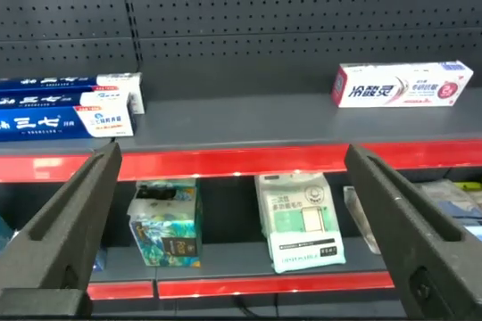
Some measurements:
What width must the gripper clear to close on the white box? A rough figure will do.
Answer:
The real width of the white box is roughly 64 millimeters.
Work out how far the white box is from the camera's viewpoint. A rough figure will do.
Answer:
Relative to the camera, the white box sits at a depth of 433 millimeters.
